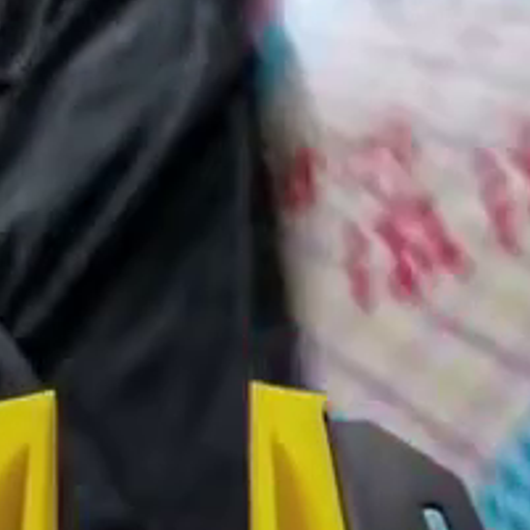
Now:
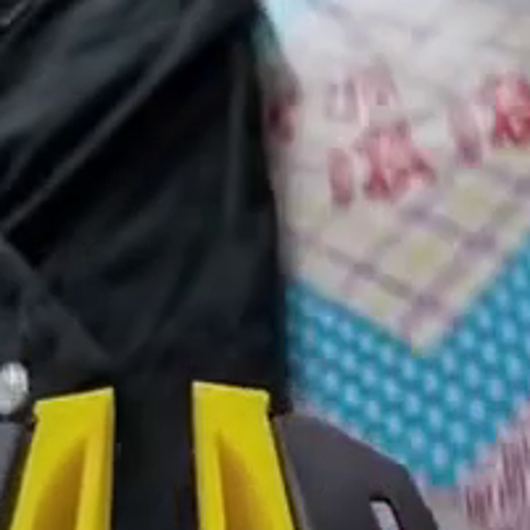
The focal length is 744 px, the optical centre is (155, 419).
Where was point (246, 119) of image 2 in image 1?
[252, 200]
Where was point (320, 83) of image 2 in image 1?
[336, 138]
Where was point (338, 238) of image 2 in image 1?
[358, 351]
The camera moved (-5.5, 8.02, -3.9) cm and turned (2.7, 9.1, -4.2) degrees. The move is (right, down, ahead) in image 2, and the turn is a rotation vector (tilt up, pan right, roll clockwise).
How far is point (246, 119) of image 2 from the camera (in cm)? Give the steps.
Match in image 1: (252, 200)
Lens distortion: too large to triangulate
Estimated depth ≈ 39.7 cm
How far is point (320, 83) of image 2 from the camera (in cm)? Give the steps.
Match in image 1: (336, 138)
Lens distortion: too large to triangulate
Estimated depth ≈ 40.2 cm
